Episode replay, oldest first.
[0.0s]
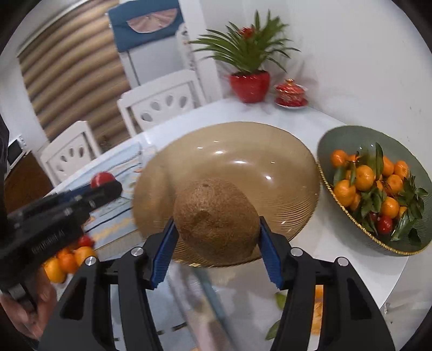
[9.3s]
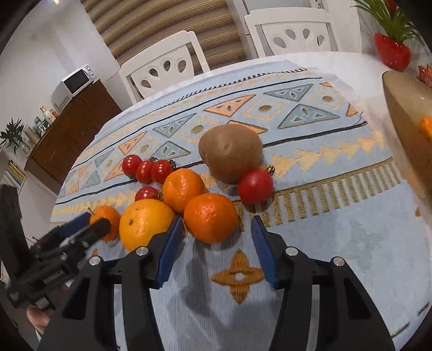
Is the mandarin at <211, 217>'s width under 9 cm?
yep
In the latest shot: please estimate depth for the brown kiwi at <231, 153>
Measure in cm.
Looks like 13.2 cm.
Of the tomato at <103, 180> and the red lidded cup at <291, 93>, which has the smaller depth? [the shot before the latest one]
The closer one is the tomato.
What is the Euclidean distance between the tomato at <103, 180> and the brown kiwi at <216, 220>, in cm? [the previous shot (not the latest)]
The distance is about 11.7 cm.
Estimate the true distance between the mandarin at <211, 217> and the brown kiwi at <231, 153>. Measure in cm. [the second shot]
Roughly 5.3 cm.
